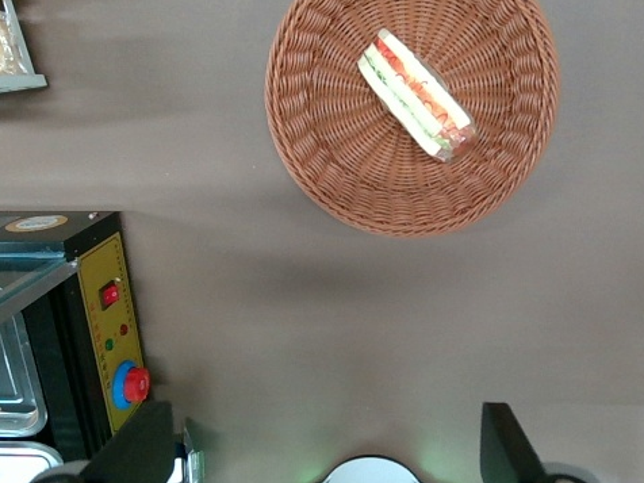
Using depth, how far is pixel 589,169 from pixel 326,421? [millimetres]
472
Does pixel 326,421 lie farther from the camera than pixel 581,110? True or false?
true
Is pixel 242,306 farther from the camera than pixel 589,169, or is it the other way around?
pixel 242,306
What's the z-distance of pixel 260,211 from the camera? [millimetres]
640
How much distance lies between pixel 260,211 and pixel 581,110, point to point? [millimetres]
384
Has pixel 204,207 got more than 1400 millimetres of space between it and the camera? True or false?
false
How far off is pixel 364,202 from whoever took this picture? [millimetres]
586
